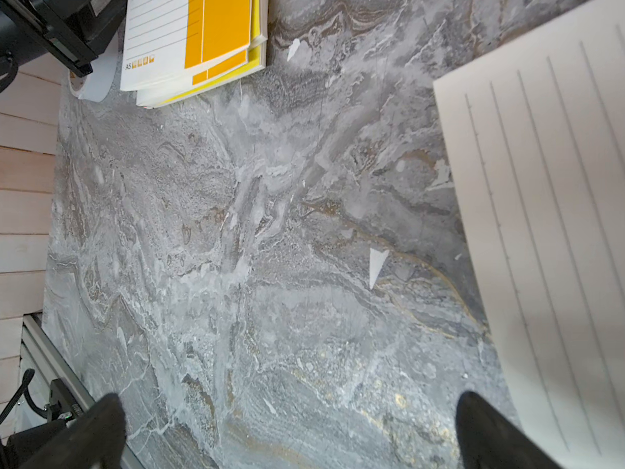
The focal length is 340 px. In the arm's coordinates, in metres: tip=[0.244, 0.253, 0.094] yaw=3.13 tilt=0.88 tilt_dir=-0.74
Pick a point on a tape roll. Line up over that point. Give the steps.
Tape roll: at (89, 88)
Spot straight below the gripper: (415, 349)
Offset right in the image ≈ -0.363 m
Offset up in the image ≈ 0.211 m
Image right, in the arm's axes = (cos(yaw), sin(yaw)) = (cos(3.13), sin(3.13)) = (-1.000, 0.012)
Image up, in the arm's axes = (-sin(yaw), cos(yaw)) = (-0.012, -1.000)
Move = offset right · image right + offset up · image up = -0.363 · (-1.000, 0.012) + 0.211 · (-0.012, -1.000) = (0.360, -0.215) m
Target = tip + move = (0.244, 0.253) + (0.360, -0.215) = (0.604, 0.038) m
Distance to move = √(0.360² + (-0.215)²) = 0.419 m
Lined up already (within 0.02 m)? 0.419 ≥ 0.02, so no
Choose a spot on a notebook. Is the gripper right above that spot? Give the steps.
Notebook: at (622, 128)
Spot straight below the gripper: (415, 349)
Offset right in the image ≈ 0.072 m
Offset up in the image ≈ 0.082 m
Image right, in the arm's axes = (cos(yaw), sin(yaw)) = (cos(3.13), sin(3.13)) = (-1.000, 0.012)
Image up, in the arm's axes = (-sin(yaw), cos(yaw)) = (-0.012, -1.000)
Move = offset right · image right + offset up · image up = 0.072 · (-1.000, 0.012) + 0.082 · (-0.012, -1.000) = (-0.073, -0.081) m
Target = tip + move = (0.244, 0.253) + (-0.073, -0.081) = (0.171, 0.172) m
Distance to move = √((-0.073)² + (-0.081)²) = 0.109 m
Lined up (within 0.02 m)? 0.109 ≥ 0.02, so no
